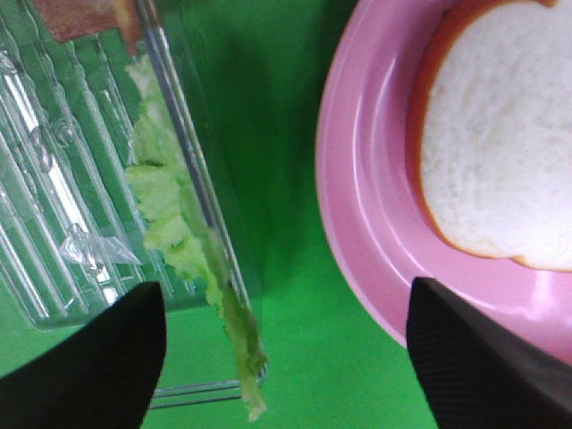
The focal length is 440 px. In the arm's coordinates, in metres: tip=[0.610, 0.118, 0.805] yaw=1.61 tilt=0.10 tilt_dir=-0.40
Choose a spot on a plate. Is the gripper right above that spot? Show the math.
Plate: at (384, 245)
Where the gripper would land: (289, 196)
Offset right in the picture ~ 0.038 m
Offset up in the picture ~ -0.014 m
Picture right, in the arm's axes = (cos(yaw), sin(yaw)) = (cos(1.61), sin(1.61)) = (-0.039, 0.999)
Picture up, in the arm's axes = (-sin(yaw), cos(yaw)) = (-0.999, -0.039)
Move = offset right * picture right + offset up * picture up = 0.038 * (-0.039, 0.999) + (-0.014) * (-0.999, -0.039) = (0.013, 0.039) m
New position = tip + move = (0.610, 0.118) + (0.013, 0.039) = (0.623, 0.157) m
Distance to move = sqrt(0.013**2 + 0.039**2) = 0.041 m
Lined up (within 0.02 m)? 0.041 >= 0.02, so no
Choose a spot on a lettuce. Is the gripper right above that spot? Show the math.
Lettuce: at (173, 223)
Where the gripper would land: (289, 196)
Offset right in the picture ~ -0.049 m
Offset up in the picture ~ -0.012 m
Picture right, in the arm's axes = (cos(yaw), sin(yaw)) = (cos(1.61), sin(1.61)) = (-0.039, 0.999)
Picture up, in the arm's axes = (-sin(yaw), cos(yaw)) = (-0.999, -0.039)
Move = offset right * picture right + offset up * picture up = -0.049 * (-0.039, 0.999) + (-0.012) * (-0.999, -0.039) = (0.014, -0.048) m
New position = tip + move = (0.610, 0.118) + (0.014, -0.048) = (0.624, 0.070) m
Distance to move = sqrt(0.014**2 + (-0.048)**2) = 0.050 m
Lined up (within 0.02 m)? 0.050 >= 0.02, so no
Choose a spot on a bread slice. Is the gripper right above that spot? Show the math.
Bread slice: at (489, 127)
Where the gripper would land: (289, 196)
Offset right in the picture ~ 0.065 m
Offset up in the picture ~ 0.039 m
Picture right, in the arm's axes = (cos(yaw), sin(yaw)) = (cos(1.61), sin(1.61)) = (-0.039, 0.999)
Picture up, in the arm's axes = (-sin(yaw), cos(yaw)) = (-0.999, -0.039)
Move = offset right * picture right + offset up * picture up = 0.065 * (-0.039, 0.999) + 0.039 * (-0.999, -0.039) = (-0.041, 0.063) m
New position = tip + move = (0.610, 0.118) + (-0.041, 0.063) = (0.569, 0.181) m
Distance to move = sqrt((-0.041)**2 + 0.063**2) = 0.075 m
Lined up (within 0.02 m)? 0.075 >= 0.02, so no
